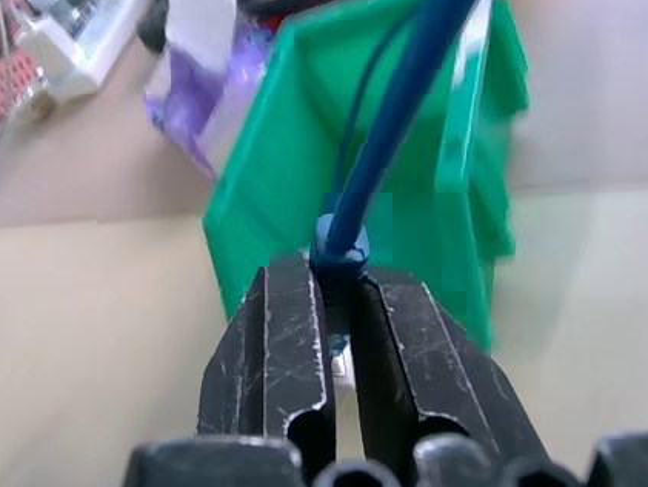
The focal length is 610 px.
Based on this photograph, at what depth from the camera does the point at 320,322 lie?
7.3 centimetres

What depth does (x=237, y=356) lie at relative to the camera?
6.8 centimetres

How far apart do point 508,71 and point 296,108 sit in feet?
0.356

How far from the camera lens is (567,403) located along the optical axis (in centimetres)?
21.7

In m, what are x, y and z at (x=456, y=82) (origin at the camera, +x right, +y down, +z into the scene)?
(0.052, -0.064, 0.249)

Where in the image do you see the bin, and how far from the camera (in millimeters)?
(263, 198), 292 millimeters

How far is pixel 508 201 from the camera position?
27.8 cm

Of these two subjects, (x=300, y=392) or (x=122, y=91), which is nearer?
(x=300, y=392)

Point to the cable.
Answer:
[419,65]

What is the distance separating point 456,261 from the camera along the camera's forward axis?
0.221 metres

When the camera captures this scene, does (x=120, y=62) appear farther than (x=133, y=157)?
Yes

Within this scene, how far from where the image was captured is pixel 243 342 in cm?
7.0

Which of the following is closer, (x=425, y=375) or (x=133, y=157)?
(x=425, y=375)

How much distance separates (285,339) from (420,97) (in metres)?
0.032

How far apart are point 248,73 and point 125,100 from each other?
314mm

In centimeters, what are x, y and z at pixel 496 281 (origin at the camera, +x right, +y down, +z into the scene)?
(7.2, 1.6, 25.8)

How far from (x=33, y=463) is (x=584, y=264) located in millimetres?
330

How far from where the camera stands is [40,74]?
2.548ft

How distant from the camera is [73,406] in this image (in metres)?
0.372
